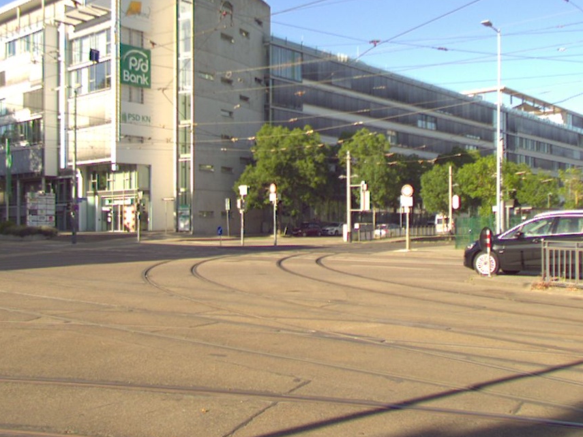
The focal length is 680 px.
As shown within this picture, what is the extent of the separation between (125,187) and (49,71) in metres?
17.8

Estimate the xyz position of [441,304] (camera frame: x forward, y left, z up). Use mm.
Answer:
(12933, -2797, -1565)

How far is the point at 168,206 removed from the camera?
67.3 metres

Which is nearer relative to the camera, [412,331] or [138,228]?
[412,331]

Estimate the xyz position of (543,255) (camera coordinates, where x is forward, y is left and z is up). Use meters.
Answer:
(14.46, -5.24, -0.75)

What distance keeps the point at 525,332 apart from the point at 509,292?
5.09 metres

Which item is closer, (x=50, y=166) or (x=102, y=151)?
(x=102, y=151)

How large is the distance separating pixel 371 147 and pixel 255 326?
2587 inches

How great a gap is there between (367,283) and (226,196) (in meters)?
50.5

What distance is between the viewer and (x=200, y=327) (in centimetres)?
1042

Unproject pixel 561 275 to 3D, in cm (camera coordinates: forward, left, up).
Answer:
(1507, -584, -119)

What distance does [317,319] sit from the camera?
441 inches

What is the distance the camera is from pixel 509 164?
124 ft

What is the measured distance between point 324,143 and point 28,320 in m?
57.0

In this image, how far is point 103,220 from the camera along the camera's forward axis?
6882 cm

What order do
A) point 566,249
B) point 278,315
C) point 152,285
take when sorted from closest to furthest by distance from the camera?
point 278,315 < point 566,249 < point 152,285

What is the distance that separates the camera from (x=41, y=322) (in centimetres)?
1122

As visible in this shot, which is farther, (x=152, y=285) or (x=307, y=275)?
(x=307, y=275)

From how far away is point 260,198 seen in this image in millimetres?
73464

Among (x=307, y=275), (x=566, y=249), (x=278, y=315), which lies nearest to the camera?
(x=278, y=315)

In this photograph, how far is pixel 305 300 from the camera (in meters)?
13.7

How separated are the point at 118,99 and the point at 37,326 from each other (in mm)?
55412

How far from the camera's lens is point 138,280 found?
19.0 metres
